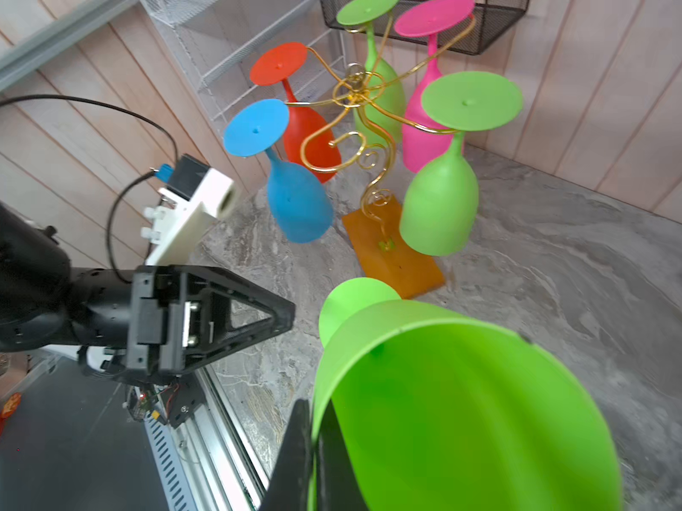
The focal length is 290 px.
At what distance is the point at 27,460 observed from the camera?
1.650 feet

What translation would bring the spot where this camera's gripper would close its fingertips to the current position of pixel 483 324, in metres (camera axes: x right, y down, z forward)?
(0.054, -0.029, -0.003)

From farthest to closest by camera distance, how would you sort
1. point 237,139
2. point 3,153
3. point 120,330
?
point 3,153 → point 237,139 → point 120,330

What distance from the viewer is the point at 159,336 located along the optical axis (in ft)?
0.54

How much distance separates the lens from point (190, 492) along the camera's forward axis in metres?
0.43

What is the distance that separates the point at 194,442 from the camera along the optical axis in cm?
46.5

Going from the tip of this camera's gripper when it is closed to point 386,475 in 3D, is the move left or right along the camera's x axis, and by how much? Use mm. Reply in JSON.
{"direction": "right", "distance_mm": 31}

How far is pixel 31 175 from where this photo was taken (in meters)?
0.47

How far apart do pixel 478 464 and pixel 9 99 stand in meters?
0.75

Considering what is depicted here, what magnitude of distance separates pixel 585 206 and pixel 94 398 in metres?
0.99

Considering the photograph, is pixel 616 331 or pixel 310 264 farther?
pixel 310 264

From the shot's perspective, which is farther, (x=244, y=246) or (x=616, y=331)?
(x=244, y=246)

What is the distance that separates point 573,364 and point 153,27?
86.6 centimetres

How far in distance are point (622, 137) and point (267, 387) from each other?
0.69m

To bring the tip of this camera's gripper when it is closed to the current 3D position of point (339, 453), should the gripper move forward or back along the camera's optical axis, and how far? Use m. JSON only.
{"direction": "back", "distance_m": 0.025}

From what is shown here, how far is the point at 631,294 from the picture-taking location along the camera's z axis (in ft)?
1.51

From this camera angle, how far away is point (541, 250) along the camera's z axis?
51.8cm

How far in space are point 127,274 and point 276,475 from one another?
20.4cm

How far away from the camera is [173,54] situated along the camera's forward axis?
20.90 inches

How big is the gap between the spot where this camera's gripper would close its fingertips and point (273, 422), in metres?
0.43

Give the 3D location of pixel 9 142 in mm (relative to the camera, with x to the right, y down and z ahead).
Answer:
(-580, -186, 433)

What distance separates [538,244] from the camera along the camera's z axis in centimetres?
52.3

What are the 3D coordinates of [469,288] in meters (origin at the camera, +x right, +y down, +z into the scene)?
(0.213, 0.052, 0.511)

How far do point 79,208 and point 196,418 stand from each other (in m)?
0.48

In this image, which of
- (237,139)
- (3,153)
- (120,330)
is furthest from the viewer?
(3,153)

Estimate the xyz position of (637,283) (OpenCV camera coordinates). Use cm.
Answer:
(42.6, 3.7, 46.6)

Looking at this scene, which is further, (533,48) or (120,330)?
(533,48)
